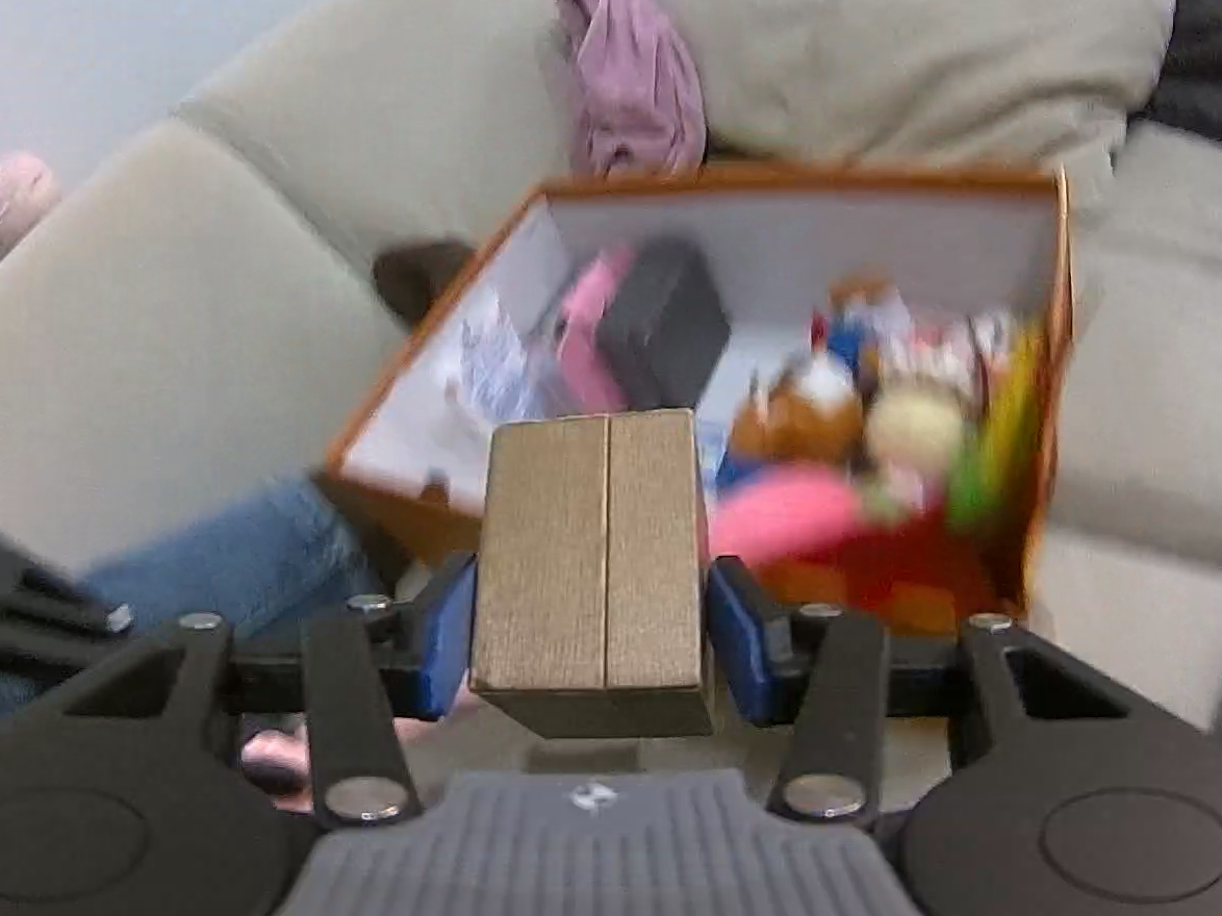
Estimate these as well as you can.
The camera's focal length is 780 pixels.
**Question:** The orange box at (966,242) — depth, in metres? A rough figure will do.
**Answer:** 0.34

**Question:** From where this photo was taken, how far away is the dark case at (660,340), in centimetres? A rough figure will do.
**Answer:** 40

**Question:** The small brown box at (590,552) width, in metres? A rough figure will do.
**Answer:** 0.04

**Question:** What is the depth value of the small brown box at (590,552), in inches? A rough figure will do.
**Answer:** 5

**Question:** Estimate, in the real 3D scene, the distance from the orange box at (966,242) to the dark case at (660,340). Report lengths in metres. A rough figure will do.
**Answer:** 0.16

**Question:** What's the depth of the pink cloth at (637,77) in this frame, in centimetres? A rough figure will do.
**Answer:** 57

